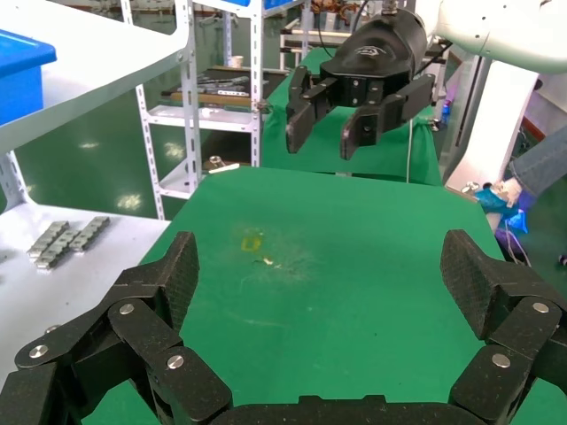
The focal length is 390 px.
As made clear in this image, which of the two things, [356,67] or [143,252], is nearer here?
[356,67]

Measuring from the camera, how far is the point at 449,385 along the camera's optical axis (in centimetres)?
47.2

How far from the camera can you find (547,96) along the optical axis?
3.29m

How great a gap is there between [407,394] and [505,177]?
6.216ft

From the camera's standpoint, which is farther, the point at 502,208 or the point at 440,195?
the point at 502,208

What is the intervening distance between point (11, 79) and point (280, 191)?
0.54 meters

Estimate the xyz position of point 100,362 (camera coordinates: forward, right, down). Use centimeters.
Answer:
(10.0, -4.7, 3.9)

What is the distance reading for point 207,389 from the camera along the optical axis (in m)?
0.08

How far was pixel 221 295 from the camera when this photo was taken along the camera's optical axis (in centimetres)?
57.9

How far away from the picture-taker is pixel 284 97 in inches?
57.24

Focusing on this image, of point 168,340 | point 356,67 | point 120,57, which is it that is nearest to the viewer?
point 168,340

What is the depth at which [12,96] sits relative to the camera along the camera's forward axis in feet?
1.18

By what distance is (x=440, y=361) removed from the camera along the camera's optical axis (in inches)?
19.68

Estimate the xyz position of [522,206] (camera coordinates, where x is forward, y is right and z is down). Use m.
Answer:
(2.022, 1.277, -0.030)

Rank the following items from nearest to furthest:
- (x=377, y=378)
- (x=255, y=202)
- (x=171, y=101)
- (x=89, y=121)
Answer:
(x=377, y=378), (x=255, y=202), (x=171, y=101), (x=89, y=121)

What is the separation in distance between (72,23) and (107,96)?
9.78 inches

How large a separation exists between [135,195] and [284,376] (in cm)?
212.1

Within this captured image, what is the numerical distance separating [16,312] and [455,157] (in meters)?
2.00

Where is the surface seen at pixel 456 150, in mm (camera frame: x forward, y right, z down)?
(2025, 920, -327)

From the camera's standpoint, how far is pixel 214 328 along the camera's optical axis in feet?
1.73

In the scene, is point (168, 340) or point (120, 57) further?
point (120, 57)

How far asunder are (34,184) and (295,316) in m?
2.46

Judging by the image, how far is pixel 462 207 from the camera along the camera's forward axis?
2.664 feet
